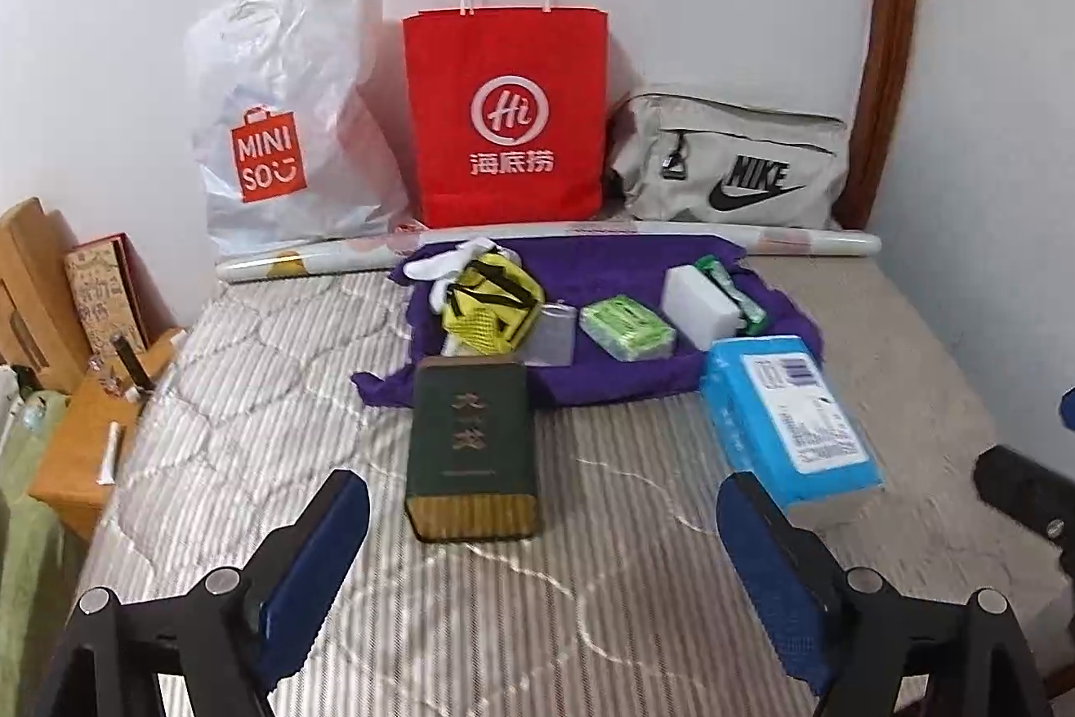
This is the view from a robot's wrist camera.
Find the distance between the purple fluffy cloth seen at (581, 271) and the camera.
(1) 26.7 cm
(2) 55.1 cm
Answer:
(2) 55.1 cm
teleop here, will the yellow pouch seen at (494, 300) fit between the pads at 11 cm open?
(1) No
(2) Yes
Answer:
(2) Yes
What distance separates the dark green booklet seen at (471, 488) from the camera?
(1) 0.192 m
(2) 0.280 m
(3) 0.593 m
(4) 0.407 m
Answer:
(2) 0.280 m
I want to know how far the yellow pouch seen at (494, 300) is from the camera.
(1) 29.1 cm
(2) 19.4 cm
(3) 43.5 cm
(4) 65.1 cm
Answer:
(3) 43.5 cm
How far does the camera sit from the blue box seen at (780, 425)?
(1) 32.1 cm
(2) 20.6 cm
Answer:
(1) 32.1 cm
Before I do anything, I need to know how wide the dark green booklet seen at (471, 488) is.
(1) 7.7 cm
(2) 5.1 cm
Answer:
(1) 7.7 cm
